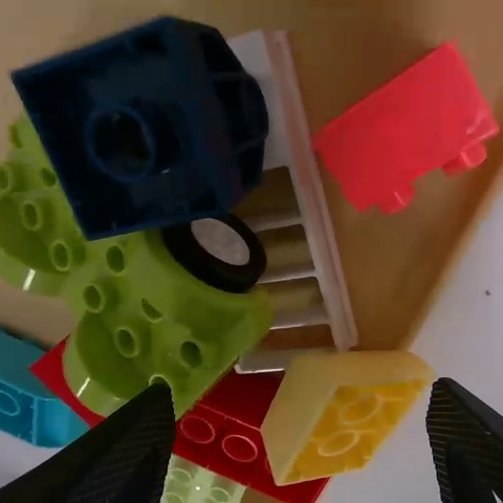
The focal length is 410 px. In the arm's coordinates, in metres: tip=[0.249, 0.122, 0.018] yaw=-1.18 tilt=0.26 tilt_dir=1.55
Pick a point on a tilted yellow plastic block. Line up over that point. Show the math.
Tilted yellow plastic block: at (344, 420)
Going straight down, the gripper lands at: (312, 374)
Offset right in the picture ≈ 0.009 m
Offset up in the picture ≈ -0.013 m
Picture right, in the arm's axes = (cos(yaw), sin(yaw)) = (cos(-1.18), sin(-1.18)) = (0.381, -0.925)
Picture up, in the arm's axes = (-sin(yaw), cos(yaw)) = (0.925, 0.381)
Move = offset right · picture right + offset up · picture up = 0.009 · (0.381, -0.925) + (-0.013) · (0.925, 0.381) = (-0.009, -0.013) m
Goal = tip + move = (0.249, 0.122) + (-0.009, -0.013) = (0.240, 0.109) m
Distance to move = √((-0.009)² + (-0.013)²) = 0.016 m
Already lined up (within 0.02 m)? 0.016 < 0.02, so yes
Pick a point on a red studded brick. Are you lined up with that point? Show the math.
Red studded brick: at (240, 447)
Going straight down, the gripper lands at: (312, 374)
Offset right in the picture ≈ -0.029 m
Offset up in the picture ≈ -0.047 m
Picture right, in the arm's axes = (cos(yaw), sin(yaw)) = (cos(-1.18), sin(-1.18)) = (0.381, -0.925)
Picture up, in the arm's axes = (-sin(yaw), cos(yaw)) = (0.925, 0.381)
Move = offset right · picture right + offset up · picture up = -0.029 · (0.381, -0.925) + (-0.047) · (0.925, 0.381) = (-0.055, 0.009) m
Goal = tip + move = (0.249, 0.122) + (-0.055, 0.009) = (0.194, 0.131) m
Distance to move = √((-0.055)² + 0.009²) = 0.056 m
Lined up (within 0.02 m)? 0.056 ≥ 0.02, so no
